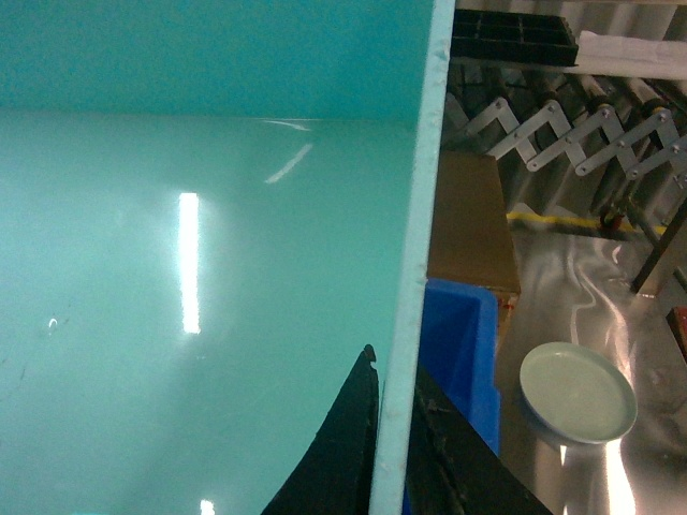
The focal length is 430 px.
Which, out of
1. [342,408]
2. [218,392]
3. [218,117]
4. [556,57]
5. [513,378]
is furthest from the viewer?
[556,57]

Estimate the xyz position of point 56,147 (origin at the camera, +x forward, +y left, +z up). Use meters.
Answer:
(0.210, 0.142, 0.059)

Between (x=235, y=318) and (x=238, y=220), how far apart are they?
4.1 cm

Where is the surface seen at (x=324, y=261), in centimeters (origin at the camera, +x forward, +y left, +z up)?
(16.8, 0.9, 0.2)

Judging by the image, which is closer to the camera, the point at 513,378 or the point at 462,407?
the point at 462,407

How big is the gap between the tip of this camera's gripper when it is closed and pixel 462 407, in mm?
282

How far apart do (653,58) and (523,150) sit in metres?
0.40

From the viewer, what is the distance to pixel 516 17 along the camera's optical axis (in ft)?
4.00

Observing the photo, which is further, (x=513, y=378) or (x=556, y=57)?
(x=556, y=57)

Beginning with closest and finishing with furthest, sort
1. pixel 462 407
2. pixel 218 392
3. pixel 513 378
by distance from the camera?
pixel 218 392
pixel 462 407
pixel 513 378

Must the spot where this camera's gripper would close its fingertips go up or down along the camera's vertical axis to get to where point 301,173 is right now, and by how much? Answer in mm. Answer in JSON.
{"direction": "up", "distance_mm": 62}

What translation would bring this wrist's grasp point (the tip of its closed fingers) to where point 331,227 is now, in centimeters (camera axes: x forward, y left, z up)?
(6.9, 1.6, 3.8)

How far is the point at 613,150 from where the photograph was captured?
99.4 centimetres

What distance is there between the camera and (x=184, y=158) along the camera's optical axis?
0.20 m

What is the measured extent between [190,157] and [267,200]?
0.156ft

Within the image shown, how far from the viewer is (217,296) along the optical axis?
173 millimetres

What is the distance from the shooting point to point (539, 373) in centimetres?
77.0

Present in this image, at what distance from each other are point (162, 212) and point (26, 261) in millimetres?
66

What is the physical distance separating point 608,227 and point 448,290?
5.285 ft

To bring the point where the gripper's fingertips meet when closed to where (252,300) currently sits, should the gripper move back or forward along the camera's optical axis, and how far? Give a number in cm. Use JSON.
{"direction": "forward", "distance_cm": 6.8}

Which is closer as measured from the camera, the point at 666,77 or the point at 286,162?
the point at 286,162

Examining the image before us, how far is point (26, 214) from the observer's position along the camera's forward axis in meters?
0.20

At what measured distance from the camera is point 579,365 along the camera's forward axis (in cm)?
78.6

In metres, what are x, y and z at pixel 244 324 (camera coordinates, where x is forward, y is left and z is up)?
(0.167, 0.040, -0.022)

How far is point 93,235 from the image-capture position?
0.19 metres

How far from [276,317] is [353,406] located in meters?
0.09

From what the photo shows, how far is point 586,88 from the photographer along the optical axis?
1024mm
